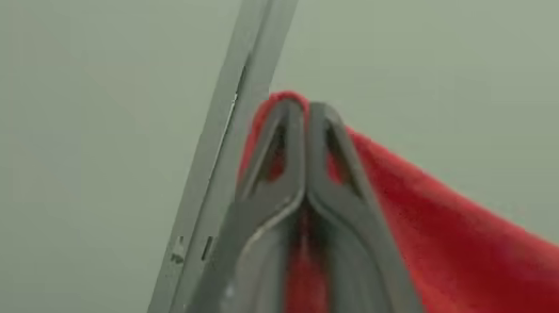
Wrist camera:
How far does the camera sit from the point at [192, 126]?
21.5 in
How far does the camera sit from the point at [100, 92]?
19.4 in
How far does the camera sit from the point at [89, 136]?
19.7 in
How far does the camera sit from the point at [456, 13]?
26.0 in
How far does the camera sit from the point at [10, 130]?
18.6 in
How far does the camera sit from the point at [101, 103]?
19.5 in
